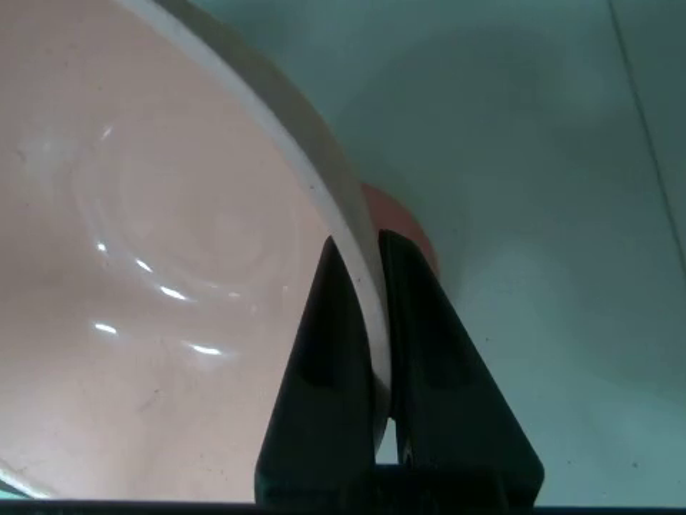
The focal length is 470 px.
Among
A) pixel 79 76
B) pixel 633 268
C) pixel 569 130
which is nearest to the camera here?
pixel 79 76

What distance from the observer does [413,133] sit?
31.6cm

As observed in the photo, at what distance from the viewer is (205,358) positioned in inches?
6.47

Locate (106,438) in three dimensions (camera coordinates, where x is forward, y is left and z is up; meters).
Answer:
(0.159, 0.082, -0.063)

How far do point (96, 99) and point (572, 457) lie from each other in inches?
8.09

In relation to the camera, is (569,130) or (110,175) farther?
(569,130)

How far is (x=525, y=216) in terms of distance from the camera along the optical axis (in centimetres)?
25.4

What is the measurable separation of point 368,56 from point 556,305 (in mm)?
246

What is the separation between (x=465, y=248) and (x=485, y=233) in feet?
0.047

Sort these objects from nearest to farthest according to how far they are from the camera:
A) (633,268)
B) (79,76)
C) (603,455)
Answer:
1. (79,76)
2. (603,455)
3. (633,268)

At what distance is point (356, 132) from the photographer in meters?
0.324

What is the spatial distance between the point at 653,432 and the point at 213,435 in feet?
0.530

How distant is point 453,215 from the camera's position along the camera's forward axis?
0.265 metres

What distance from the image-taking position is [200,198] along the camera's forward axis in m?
0.150

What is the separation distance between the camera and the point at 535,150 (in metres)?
0.284

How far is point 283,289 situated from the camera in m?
0.149

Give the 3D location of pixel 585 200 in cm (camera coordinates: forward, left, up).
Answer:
(25.2, -13.1, 3.0)

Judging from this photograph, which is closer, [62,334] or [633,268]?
[62,334]

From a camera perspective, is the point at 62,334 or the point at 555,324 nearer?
the point at 62,334

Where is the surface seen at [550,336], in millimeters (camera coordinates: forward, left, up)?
(207, -93, -35)

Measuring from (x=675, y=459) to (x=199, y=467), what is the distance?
168 millimetres

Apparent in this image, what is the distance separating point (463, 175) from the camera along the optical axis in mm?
283

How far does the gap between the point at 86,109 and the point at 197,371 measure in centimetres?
9.3
